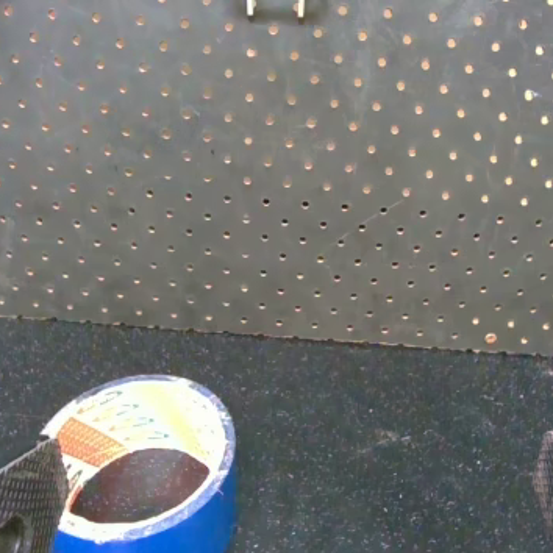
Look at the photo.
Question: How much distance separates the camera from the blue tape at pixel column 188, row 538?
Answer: 7.9 inches

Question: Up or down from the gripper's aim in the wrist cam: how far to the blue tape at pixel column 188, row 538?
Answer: down 4.3 inches

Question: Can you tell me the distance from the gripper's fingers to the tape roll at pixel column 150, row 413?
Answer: 7.6 inches

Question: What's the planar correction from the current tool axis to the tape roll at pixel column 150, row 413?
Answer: left 3.3 inches; down 4.5 inches

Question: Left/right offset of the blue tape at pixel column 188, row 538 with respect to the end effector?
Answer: left 1.8 inches

